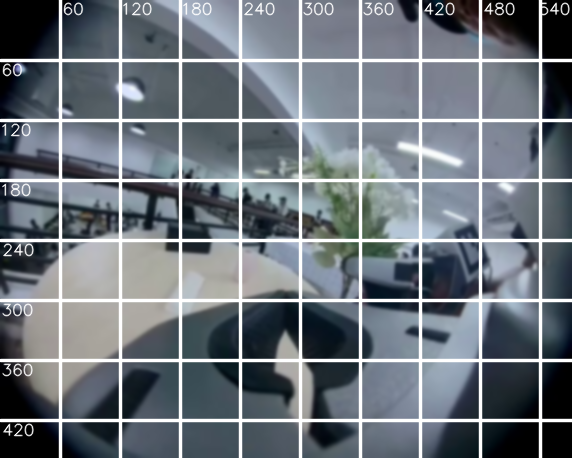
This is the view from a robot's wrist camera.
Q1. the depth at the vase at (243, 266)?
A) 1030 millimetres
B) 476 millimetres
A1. B

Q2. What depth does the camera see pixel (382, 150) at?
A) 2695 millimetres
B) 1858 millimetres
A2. A

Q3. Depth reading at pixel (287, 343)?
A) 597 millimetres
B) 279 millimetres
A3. B

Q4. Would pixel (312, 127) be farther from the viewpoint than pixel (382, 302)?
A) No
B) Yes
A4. B

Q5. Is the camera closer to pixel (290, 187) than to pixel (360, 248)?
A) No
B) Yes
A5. A

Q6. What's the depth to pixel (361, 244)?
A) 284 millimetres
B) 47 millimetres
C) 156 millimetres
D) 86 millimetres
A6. C

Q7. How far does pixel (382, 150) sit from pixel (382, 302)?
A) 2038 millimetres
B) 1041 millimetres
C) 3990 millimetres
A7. C

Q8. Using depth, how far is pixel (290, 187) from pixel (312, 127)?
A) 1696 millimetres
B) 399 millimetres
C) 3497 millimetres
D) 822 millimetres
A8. C

